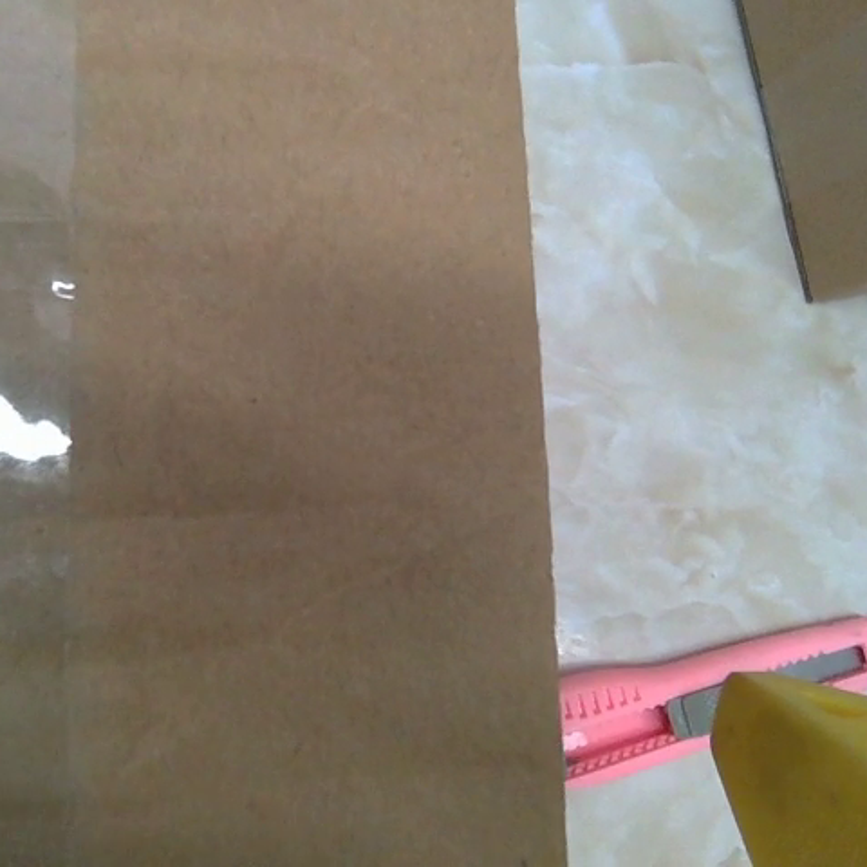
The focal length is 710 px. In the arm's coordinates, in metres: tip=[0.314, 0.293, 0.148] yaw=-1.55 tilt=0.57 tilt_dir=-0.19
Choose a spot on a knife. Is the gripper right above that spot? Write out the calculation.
Knife: at (689, 716)
Going straight down, the gripper lands at: (368, 709)
Error right in the image ~ 0.127 m
Error up in the image ~ -0.042 m
Image right, in the arm's axes = (cos(yaw), sin(yaw)) = (cos(-1.55), sin(-1.55)) = (0.021, -1.000)
Image up, in the arm's axes = (-sin(yaw), cos(yaw)) = (1.000, 0.021)
Move = error right * image right + error up * image up = 0.127 * (0.021, -1.000) + (-0.042) * (1.000, 0.021) = (-0.039, -0.128) m
Goal = tip + move = (0.314, 0.293) + (-0.039, -0.128) = (0.275, 0.165) m
Distance to move = sqrt((-0.039)**2 + (-0.128)**2) = 0.134 m
Lined up (within 0.02 m)? 0.134 >= 0.02, so no
